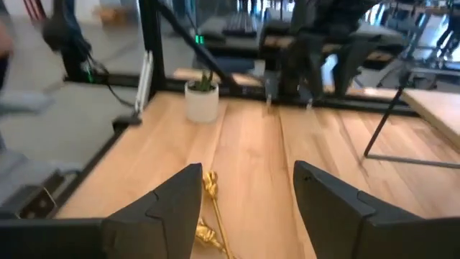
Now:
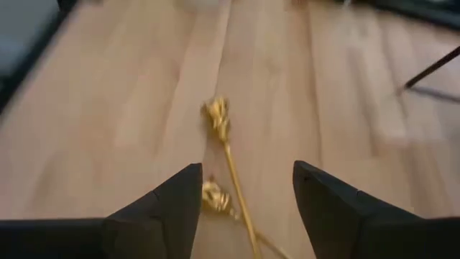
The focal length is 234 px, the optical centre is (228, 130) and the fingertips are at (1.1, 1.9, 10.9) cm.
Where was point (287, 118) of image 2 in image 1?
[264, 183]
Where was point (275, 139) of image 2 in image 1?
[254, 197]
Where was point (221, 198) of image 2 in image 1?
[208, 232]
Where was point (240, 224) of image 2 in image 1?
[222, 252]
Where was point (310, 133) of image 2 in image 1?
[283, 192]
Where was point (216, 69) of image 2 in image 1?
[211, 156]
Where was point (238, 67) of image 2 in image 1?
[227, 154]
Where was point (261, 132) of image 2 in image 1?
[242, 193]
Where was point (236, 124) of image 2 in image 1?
[224, 189]
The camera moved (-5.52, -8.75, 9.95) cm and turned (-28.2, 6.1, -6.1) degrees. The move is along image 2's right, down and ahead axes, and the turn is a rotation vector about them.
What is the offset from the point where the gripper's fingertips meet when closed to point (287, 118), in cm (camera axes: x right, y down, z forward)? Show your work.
Match in image 1: (264, 183)
Lens distortion: small
With the camera's turn undone = (264, 183) rotated by (28.2, -6.1, 6.1) degrees = (239, 68)
Shift in y = 68 - 118 = -50 px
Pixels from centre = 68 - 130 = -62 px
Depth = (focal length × move down - pixels from centre × move ahead) / shift = (234 × (-8.75) - (-62) × 9.95) / (-50) = (-2047.5 - (-616.9)) / (-50) = -1430.6 / (-50) = 28.6 cm
Right of the camera = (x - centre x) × depth / focal length = (287 - 228) × 28.6 / 234 = 7.2 cm
Down from the camera = (y - centre y) × depth / focal length = (118 - 130) × 28.6 / 234 = -1.5 cm
From the fingertips = (right, down, depth) - fingertips = (7.2, -1.5, 28.6) - (1.1, 1.9, 10.9) = (6.1, -3.4, 17.7) cm
Between the fingers? no
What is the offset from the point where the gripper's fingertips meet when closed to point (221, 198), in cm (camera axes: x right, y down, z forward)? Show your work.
Match in image 1: (208, 232)
Lens distortion: small
With the camera's turn undone = (208, 232) rotated by (28.2, -6.1, 6.1) degrees = (181, 108)
Shift in y = 108 - 198 = -90 px
Pixels from centre = 108 - 130 = -22 px
Depth = (focal length × move down - pixels from centre × move ahead) / shift = (234 × (-8.75) - (-22) × 9.95) / (-90) = (-2047.5 - (-218.9)) / (-90) = -1828.6 / (-90) = 20.3 cm
Right of the camera = (x - centre x) × depth / focal length = (221 - 228) × 20.3 / 234 = -0.6 cm
Down from the camera = (y - centre y) × depth / focal length = (198 - 130) × 20.3 / 234 = 5.9 cm
From the fingertips = (right, down, depth) - fingertips = (-0.6, 5.9, 20.3) - (1.1, 1.9, 10.9) = (-1.7, 4.0, 9.4) cm
Between the fingers? no
